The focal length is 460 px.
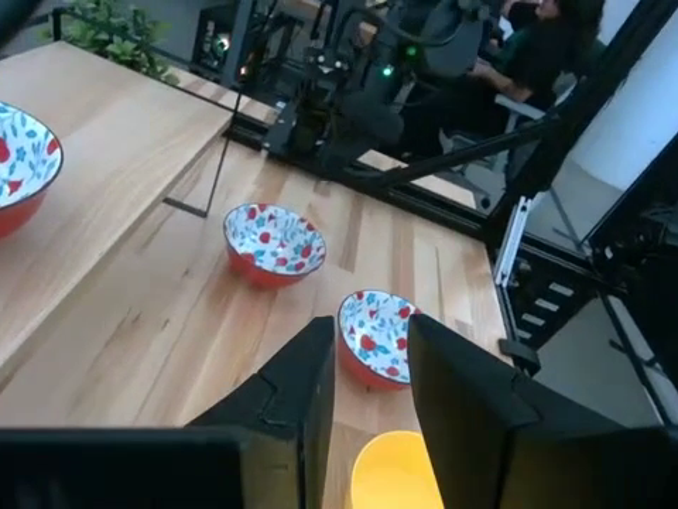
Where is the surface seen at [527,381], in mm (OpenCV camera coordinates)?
(29, 20, 71)

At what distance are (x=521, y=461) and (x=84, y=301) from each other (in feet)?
1.504

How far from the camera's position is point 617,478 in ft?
0.131

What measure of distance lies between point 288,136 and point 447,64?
374 millimetres

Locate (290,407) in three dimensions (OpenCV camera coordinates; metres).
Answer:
(-0.007, 0.021, 0.063)

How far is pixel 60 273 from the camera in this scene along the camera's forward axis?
10.40 inches

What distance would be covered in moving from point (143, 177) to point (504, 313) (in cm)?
53.6

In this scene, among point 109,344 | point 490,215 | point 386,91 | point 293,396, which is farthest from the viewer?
point 490,215

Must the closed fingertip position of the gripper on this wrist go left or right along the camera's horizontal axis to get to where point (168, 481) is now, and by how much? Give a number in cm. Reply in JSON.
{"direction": "left", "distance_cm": 2.2}

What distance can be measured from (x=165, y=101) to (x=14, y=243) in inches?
10.04

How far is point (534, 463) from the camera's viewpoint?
5.3 cm

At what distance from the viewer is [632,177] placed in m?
3.266

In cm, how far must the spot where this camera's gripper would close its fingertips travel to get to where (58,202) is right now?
28.3

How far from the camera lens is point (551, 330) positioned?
0.903 metres

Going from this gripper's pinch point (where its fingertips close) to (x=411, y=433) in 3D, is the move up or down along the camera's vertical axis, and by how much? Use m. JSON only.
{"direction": "down", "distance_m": 0.135}

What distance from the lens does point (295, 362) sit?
0.258 feet

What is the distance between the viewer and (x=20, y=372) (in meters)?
0.358

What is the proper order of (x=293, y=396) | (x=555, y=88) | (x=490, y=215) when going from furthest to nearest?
(x=555, y=88) > (x=490, y=215) > (x=293, y=396)

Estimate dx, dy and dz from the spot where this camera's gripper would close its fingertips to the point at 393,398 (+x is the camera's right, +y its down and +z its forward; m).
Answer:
(0.048, 0.131, 0.372)

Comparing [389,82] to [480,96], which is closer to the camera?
[389,82]

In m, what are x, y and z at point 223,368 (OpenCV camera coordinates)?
(-0.110, 0.108, 0.432)

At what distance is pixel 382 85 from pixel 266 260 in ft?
0.788

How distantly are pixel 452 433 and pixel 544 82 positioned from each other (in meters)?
2.501

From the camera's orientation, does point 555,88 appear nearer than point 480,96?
Yes

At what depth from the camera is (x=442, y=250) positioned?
752 millimetres

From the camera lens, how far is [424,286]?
2.155 ft

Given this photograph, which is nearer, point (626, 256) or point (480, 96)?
point (626, 256)
